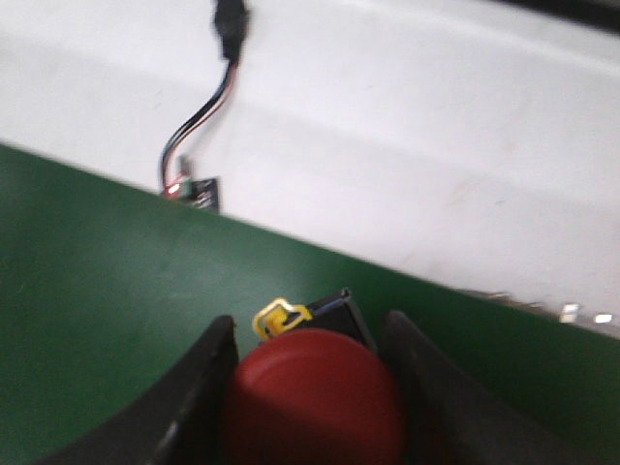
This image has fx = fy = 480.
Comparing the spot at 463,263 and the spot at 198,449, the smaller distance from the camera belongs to the spot at 198,449.
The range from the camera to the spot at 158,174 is 30 centimeters.
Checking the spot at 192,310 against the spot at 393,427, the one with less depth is the spot at 393,427.
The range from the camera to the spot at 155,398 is 8 centimeters.
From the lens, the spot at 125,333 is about 23 centimeters away.
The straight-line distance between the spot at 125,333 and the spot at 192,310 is 3 centimeters.
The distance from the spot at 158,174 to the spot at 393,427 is 25 centimeters.
